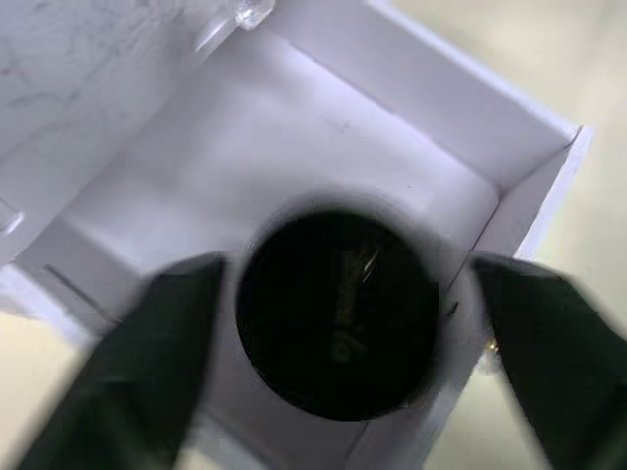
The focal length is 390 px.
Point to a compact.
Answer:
(338, 313)

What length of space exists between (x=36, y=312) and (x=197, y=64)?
74 mm

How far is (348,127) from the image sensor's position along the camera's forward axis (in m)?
0.163

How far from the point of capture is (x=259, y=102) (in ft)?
0.516

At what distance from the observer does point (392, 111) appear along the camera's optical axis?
0.166 meters

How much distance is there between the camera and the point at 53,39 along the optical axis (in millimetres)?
68

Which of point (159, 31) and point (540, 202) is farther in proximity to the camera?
point (540, 202)

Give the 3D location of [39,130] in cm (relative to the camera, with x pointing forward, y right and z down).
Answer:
(7.3, -5.3, -1.9)

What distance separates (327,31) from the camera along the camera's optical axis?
0.499ft

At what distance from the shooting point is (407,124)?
0.167 metres

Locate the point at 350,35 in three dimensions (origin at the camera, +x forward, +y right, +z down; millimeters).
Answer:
(147, 14, -75)

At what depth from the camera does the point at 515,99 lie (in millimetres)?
127

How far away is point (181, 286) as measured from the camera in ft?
0.241

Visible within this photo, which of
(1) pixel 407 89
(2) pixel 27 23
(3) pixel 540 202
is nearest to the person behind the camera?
(2) pixel 27 23

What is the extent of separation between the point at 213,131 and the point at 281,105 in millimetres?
31

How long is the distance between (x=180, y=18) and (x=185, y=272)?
6.1 centimetres

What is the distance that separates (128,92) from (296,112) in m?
0.082

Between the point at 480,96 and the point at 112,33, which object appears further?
the point at 480,96
